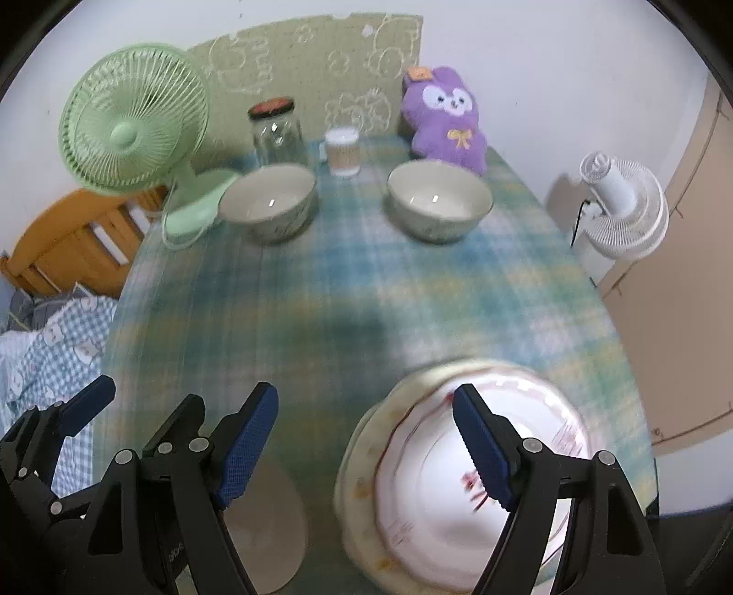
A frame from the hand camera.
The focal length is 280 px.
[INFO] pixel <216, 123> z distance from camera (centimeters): 39.2
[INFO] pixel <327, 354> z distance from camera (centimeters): 27.0
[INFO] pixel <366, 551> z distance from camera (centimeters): 14.6
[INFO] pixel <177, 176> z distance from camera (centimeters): 34.2
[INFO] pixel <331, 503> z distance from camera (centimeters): 19.9
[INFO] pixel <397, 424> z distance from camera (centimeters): 19.3
